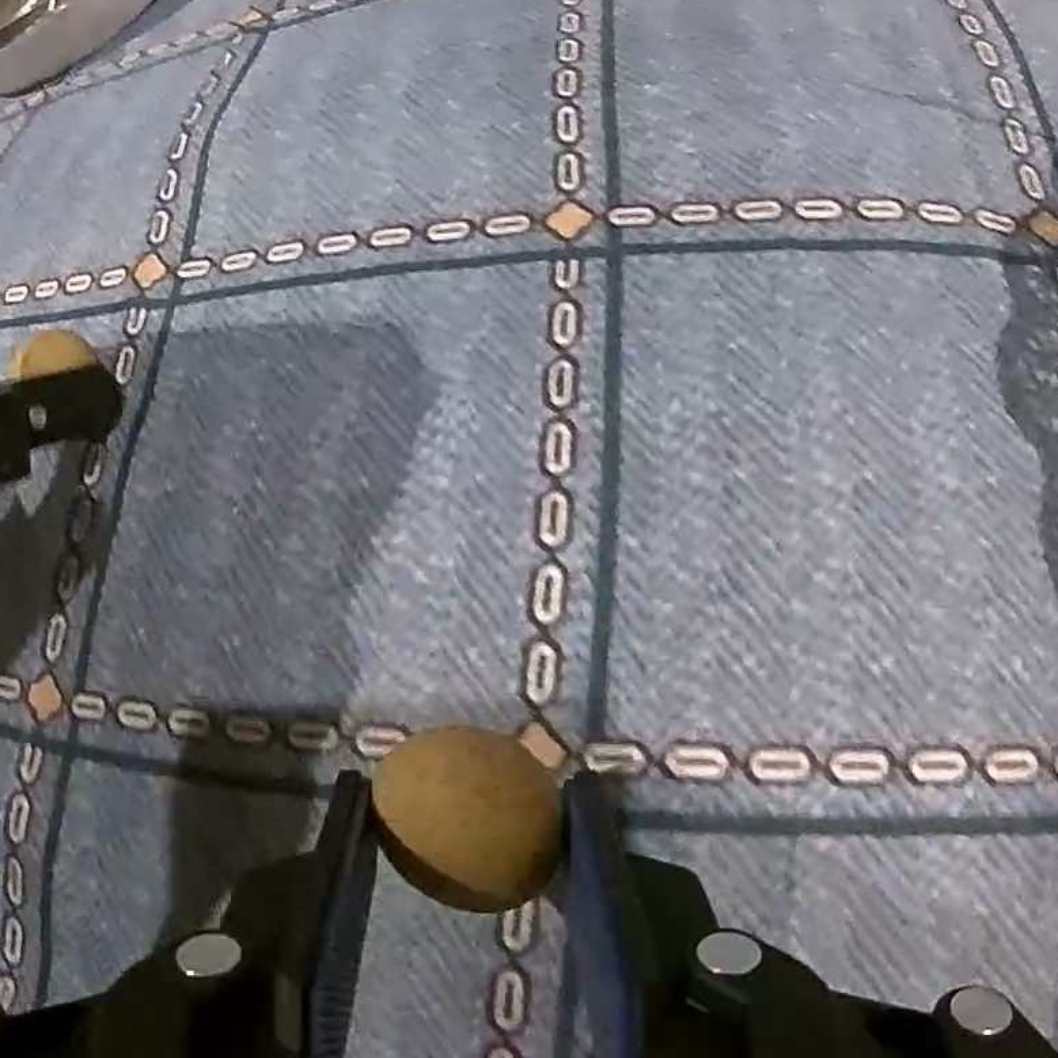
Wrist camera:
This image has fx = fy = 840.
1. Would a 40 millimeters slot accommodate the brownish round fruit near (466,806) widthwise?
yes
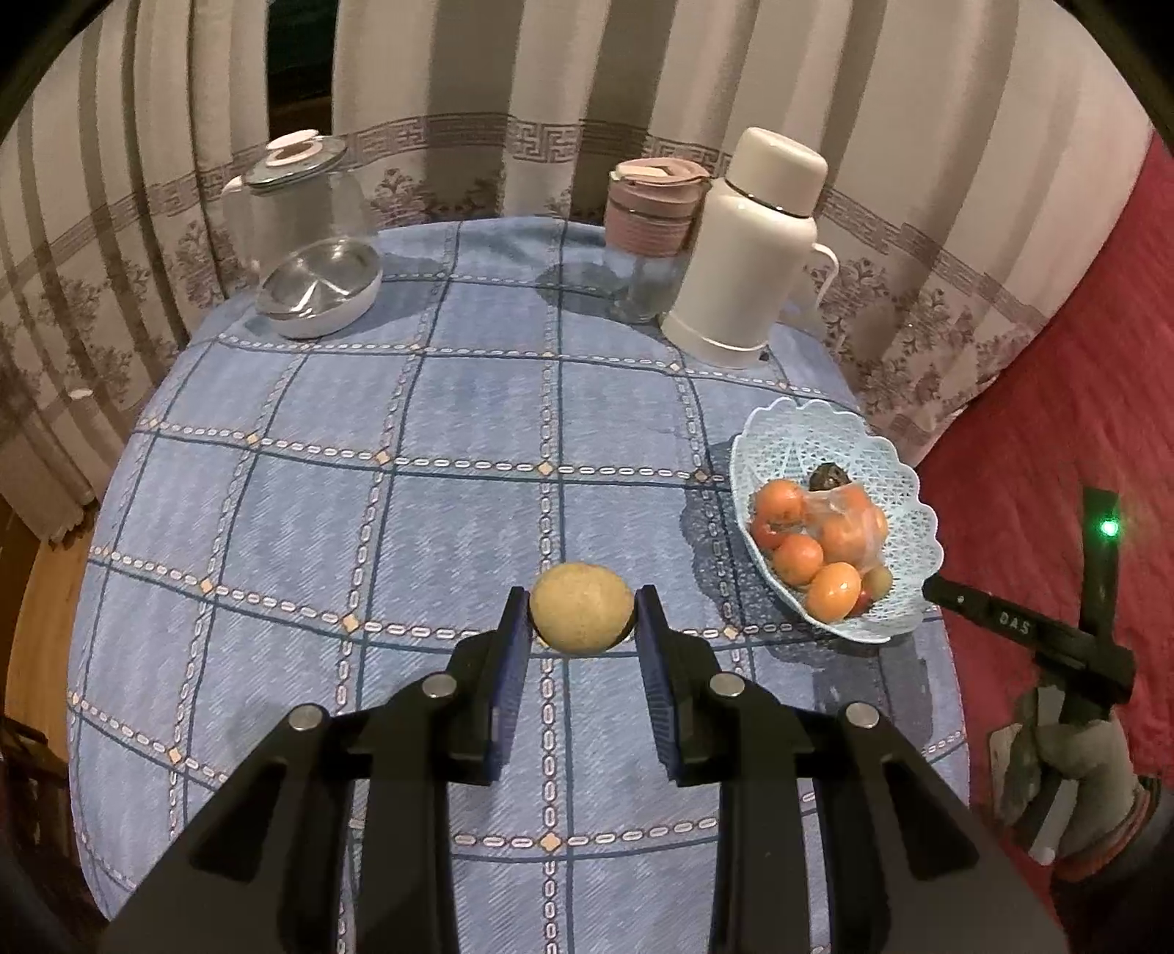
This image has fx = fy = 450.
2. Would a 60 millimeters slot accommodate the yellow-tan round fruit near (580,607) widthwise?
yes
